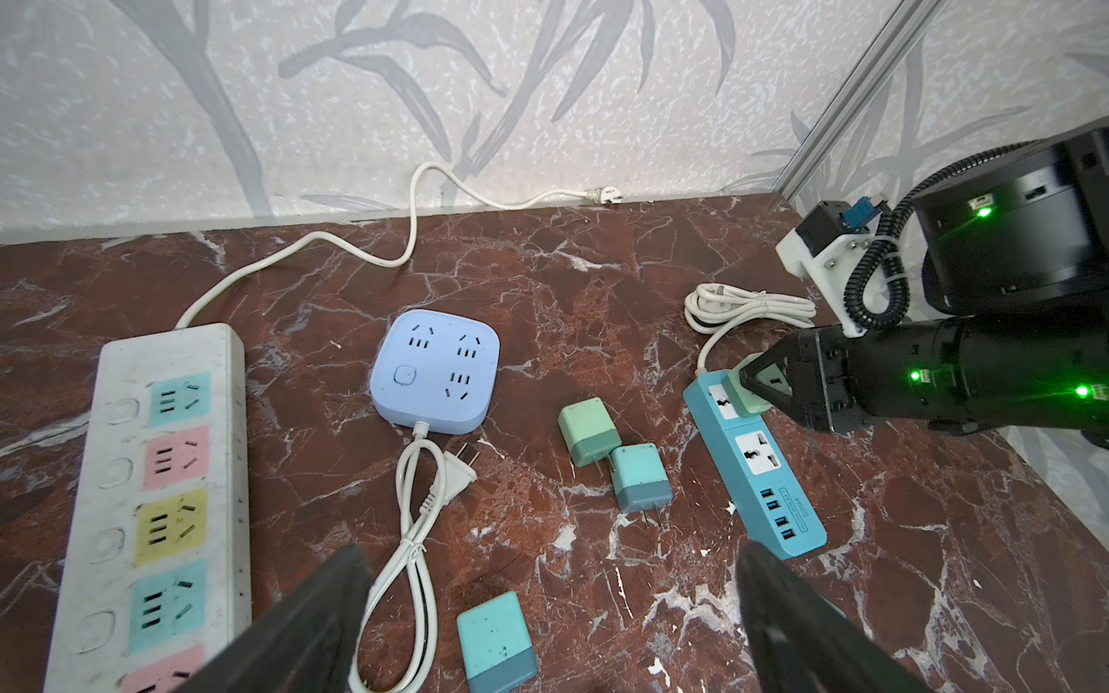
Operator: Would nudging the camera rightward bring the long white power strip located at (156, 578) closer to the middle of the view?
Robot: no
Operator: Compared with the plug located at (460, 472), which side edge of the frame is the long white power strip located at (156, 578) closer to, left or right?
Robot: left
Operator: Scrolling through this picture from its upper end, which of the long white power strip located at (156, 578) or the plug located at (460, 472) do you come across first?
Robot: the plug
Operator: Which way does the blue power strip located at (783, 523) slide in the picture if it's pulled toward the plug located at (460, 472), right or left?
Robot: left
